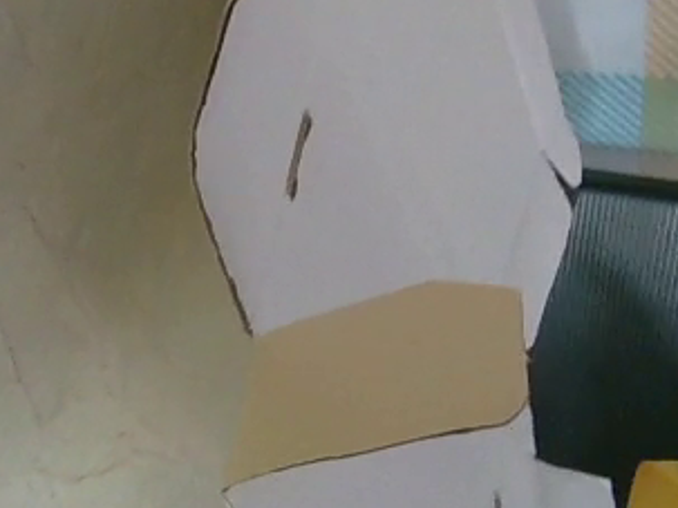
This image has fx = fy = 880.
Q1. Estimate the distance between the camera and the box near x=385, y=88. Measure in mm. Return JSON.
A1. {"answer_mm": 362}

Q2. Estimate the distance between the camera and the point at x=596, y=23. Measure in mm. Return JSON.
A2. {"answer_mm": 679}

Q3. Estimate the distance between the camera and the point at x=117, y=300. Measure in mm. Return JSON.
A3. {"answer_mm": 236}

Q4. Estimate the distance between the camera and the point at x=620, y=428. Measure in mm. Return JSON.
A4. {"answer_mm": 710}

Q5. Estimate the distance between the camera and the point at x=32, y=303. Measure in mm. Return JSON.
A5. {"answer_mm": 204}

